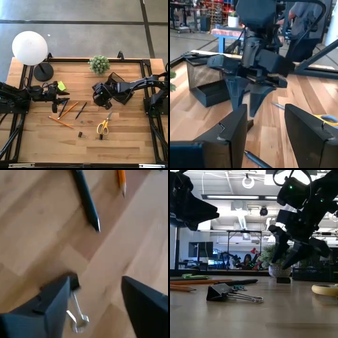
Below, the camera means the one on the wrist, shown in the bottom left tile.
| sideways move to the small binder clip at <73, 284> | left by 2 cm |
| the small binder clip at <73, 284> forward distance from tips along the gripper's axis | 3 cm |
